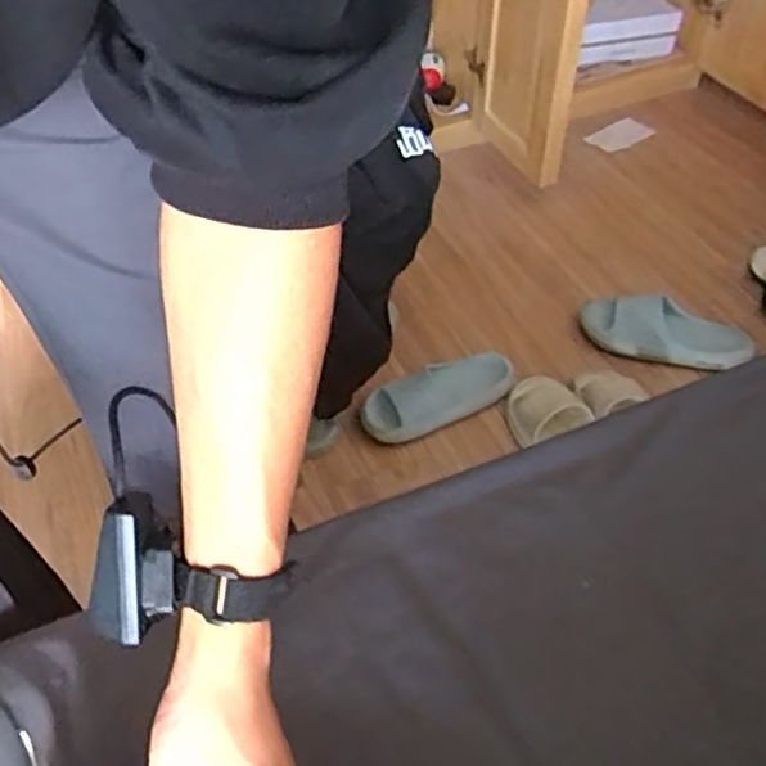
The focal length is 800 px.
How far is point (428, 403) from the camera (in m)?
1.278
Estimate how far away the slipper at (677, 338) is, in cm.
135.6
